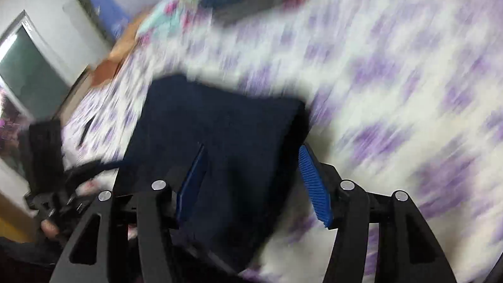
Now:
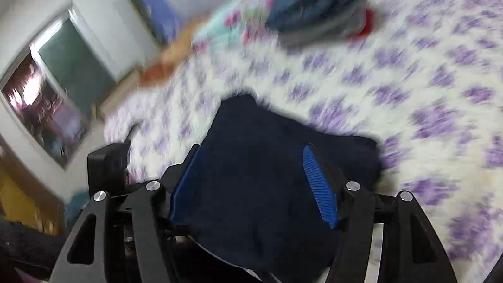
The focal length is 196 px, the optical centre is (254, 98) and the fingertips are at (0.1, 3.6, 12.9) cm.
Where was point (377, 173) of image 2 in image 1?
[305, 129]
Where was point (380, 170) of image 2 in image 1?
[309, 126]
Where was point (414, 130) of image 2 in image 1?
[350, 81]
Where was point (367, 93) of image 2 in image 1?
[297, 53]
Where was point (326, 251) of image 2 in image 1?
[266, 219]
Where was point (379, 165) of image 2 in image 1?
[308, 121]
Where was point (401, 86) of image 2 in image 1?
[334, 42]
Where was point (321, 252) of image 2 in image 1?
[262, 222]
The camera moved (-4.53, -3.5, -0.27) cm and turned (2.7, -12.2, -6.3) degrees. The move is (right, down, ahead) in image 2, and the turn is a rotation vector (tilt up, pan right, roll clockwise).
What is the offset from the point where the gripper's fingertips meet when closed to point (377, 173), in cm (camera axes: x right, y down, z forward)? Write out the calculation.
Match in image 1: (305, 129)
Lens distortion: too large to triangulate
Estimated depth ~ 15.9 cm
Right of the camera ~ 12.5 cm
Down from the camera ~ 7.6 cm
From the fingertips = (right, down, depth) - fingertips = (12.5, 7.6, 15.9) - (0.1, 3.6, 12.9) = (12.4, 4.0, 3.0) cm
If I closed now, would that point be between the fingertips? no
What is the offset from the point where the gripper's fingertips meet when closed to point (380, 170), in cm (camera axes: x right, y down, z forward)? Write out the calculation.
Match in image 1: (309, 126)
Lens distortion: too large to triangulate
Estimated depth ~ 16.4 cm
Right of the camera ~ 13.3 cm
Down from the camera ~ 7.6 cm
From the fingertips = (right, down, depth) - fingertips = (13.3, 7.6, 16.4) - (0.1, 3.6, 12.9) = (13.2, 4.0, 3.5) cm
If I closed now, would that point be between the fingertips? no
